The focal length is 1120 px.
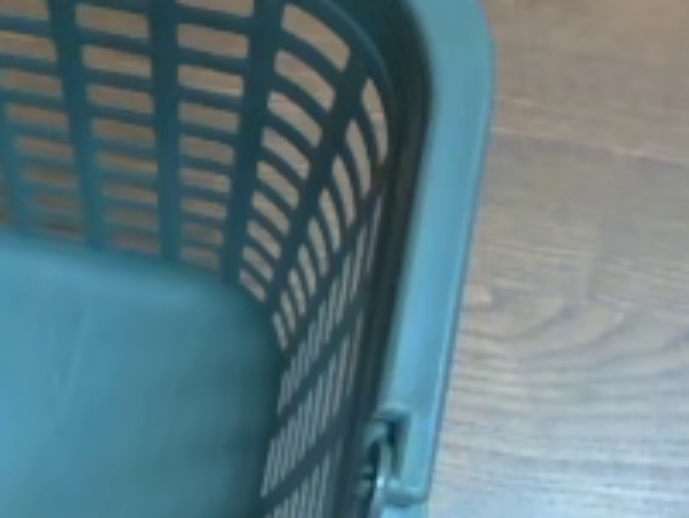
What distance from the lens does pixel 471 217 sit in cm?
26.4

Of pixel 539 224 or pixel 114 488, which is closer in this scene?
pixel 114 488

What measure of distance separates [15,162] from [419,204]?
255mm

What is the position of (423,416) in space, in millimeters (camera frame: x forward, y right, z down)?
(250, 16, 35)

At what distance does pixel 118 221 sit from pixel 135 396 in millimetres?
83

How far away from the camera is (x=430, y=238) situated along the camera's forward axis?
26.0cm

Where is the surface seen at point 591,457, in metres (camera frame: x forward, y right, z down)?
(0.552, 0.114, 0.095)

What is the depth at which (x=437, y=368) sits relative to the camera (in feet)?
0.829

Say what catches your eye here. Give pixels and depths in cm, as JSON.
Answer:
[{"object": "grey basket", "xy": [395, 32], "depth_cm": 28.8}]

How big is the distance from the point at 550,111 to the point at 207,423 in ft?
0.838

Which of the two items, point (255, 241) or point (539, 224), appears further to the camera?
point (539, 224)

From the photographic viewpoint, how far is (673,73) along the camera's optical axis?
2.085 feet

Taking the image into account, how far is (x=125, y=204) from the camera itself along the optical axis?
47.9cm

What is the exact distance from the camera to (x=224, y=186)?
0.454 metres

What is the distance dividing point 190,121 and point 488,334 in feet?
0.738

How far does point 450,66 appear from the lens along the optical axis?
275 millimetres

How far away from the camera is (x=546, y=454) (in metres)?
0.550
